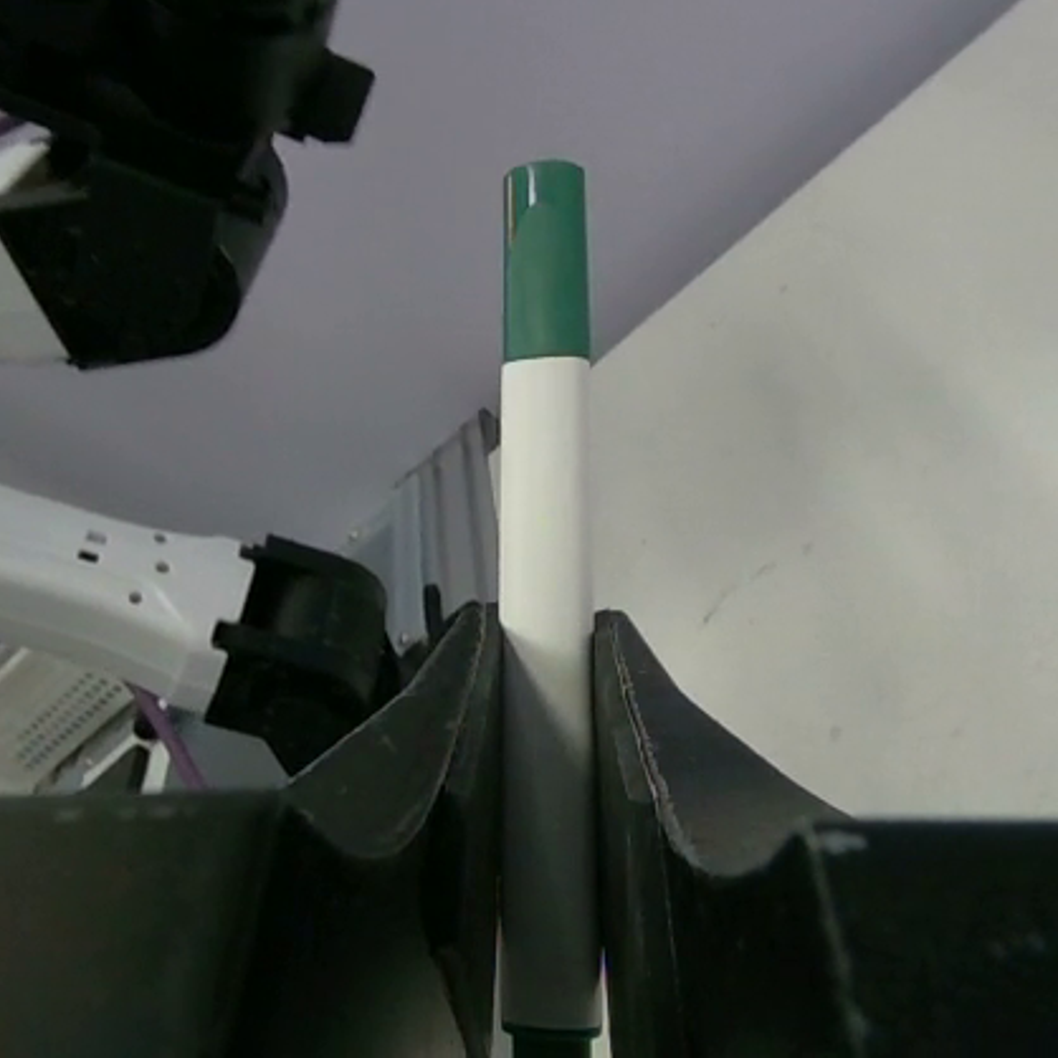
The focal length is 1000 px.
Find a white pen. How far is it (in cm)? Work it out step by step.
Position in the image: (547, 502)
Edge pixels: (499, 609), (590, 608)
Size in pixels = sqrt((590 - 499)^2 + (609 - 608)^2) = 91 px
Real size: about 1.2 cm
Distance = focal length * real size / size in pixels = 1000 * 1.2 / 91 = 13.2 cm
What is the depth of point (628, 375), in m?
0.640
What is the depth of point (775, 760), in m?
0.388
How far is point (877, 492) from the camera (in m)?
0.435
